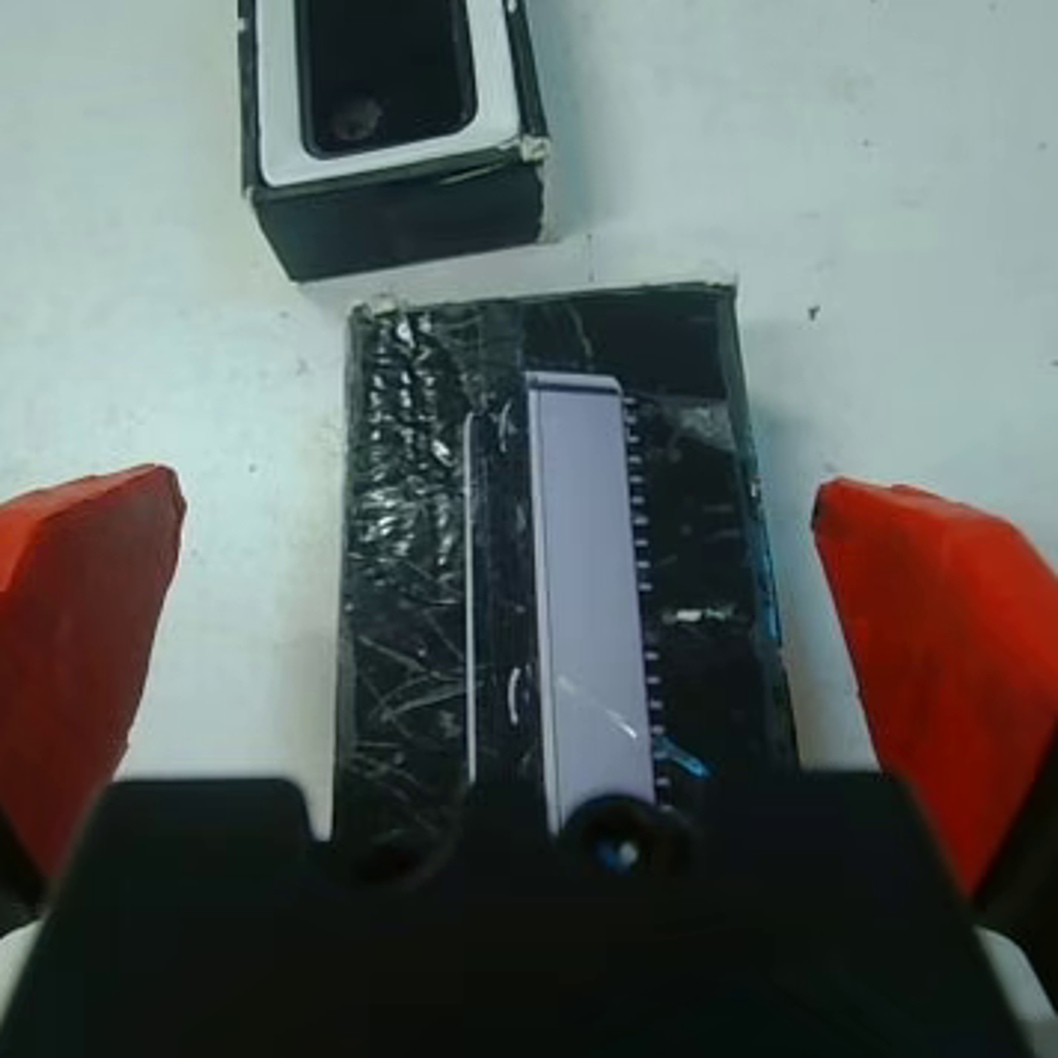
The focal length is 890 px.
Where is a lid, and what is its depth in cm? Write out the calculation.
Location: (554, 548)
Endpoints: (344, 581), (768, 553)
Size in pixels = √((768 - 344)² + (581 - 553)²) = 425 px
Physical size ≈ 5.3 cm
Distance from the camera = focal length · physical size / size in pixels = 890 · 5.3 / 425 = 11.1 cm
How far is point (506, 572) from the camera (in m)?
0.11
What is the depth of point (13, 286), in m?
0.17
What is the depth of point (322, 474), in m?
0.15
